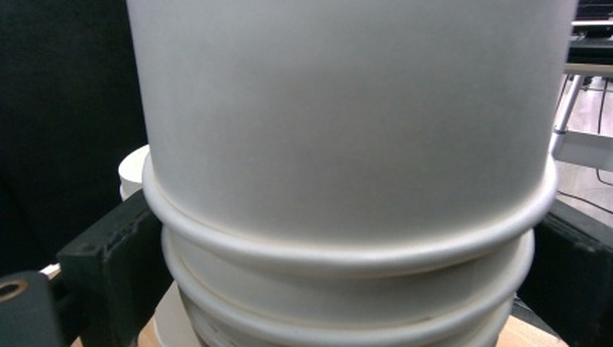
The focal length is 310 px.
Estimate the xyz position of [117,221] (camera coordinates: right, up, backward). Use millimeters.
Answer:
(-41, -10, -69)

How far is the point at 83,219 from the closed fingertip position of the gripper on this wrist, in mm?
1278

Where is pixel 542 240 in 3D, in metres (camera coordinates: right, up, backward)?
(0.056, -0.016, -0.073)

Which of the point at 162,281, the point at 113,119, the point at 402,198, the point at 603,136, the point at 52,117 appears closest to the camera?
the point at 402,198

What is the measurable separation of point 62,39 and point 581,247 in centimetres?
118.4

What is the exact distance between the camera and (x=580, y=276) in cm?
6.7

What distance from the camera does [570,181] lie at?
65.35 inches

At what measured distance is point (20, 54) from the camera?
848 mm

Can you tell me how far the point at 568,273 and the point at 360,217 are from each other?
5.6 cm

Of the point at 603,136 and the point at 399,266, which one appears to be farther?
the point at 603,136

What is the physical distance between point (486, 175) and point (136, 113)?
1.233m

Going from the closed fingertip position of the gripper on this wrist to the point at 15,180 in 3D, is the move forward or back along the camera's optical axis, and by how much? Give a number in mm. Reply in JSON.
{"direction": "forward", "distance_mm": 833}

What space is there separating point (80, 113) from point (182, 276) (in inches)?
45.70

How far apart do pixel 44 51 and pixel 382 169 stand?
1.164 m

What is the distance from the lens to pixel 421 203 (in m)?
0.047

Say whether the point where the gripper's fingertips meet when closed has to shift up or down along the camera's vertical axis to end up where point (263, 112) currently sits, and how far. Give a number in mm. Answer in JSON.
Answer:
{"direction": "up", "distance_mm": 17}

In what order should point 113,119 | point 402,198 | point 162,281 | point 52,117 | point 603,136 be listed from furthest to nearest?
1. point 603,136
2. point 113,119
3. point 52,117
4. point 162,281
5. point 402,198

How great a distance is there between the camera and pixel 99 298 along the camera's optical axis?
61 mm

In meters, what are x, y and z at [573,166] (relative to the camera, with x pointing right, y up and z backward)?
(1.527, 0.042, -1.771)

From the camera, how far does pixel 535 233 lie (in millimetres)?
75

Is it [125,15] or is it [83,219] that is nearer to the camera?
[125,15]

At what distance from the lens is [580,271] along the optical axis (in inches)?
2.62

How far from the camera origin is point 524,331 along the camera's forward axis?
1.038 feet

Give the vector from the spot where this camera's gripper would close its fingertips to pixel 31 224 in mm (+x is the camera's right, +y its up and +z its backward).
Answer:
(-897, -155, -898)

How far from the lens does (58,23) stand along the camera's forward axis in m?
0.875

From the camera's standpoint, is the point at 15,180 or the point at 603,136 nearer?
the point at 15,180

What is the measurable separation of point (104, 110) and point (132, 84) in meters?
0.123
